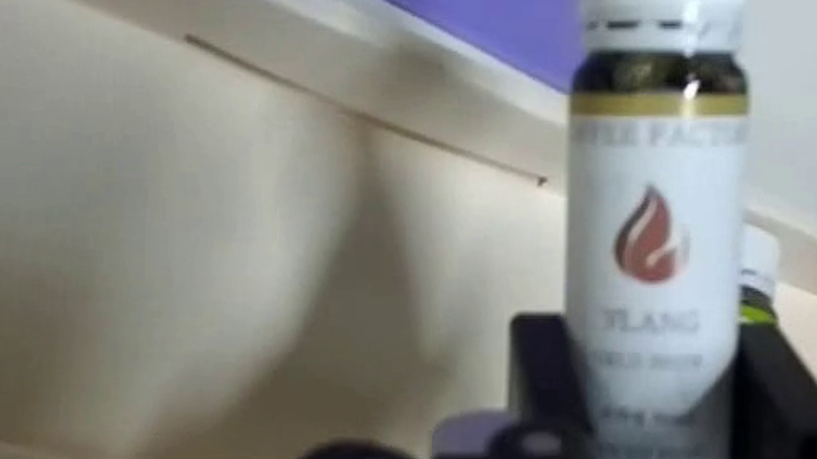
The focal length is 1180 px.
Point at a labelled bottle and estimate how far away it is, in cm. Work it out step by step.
Location: (658, 95)
Opposite edges: (568, 234), (740, 238)
Size in the image = √((740 - 568)² + (238 - 234)²) = 172 px
True size ≈ 2.2 cm
Depth = focal length · true size / size in the image = 1180 · 2.2 / 172 = 15.1 cm
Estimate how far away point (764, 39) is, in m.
0.303
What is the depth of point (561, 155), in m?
0.247
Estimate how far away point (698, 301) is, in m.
0.153
